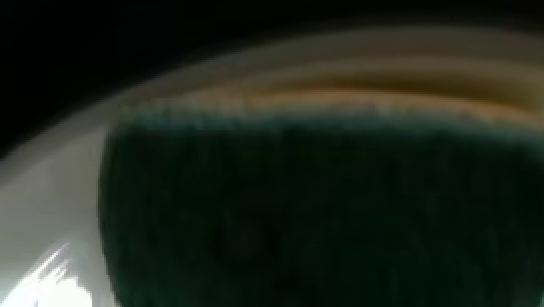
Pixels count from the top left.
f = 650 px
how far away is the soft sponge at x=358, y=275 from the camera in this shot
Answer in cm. roughly 7.9 cm
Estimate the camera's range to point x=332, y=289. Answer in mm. roughly 80 mm
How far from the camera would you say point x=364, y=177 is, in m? roughly 0.079 m
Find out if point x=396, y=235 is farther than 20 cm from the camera no
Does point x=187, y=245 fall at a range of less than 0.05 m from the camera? no
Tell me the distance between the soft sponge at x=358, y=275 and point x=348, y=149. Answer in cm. roughly 1.6 cm
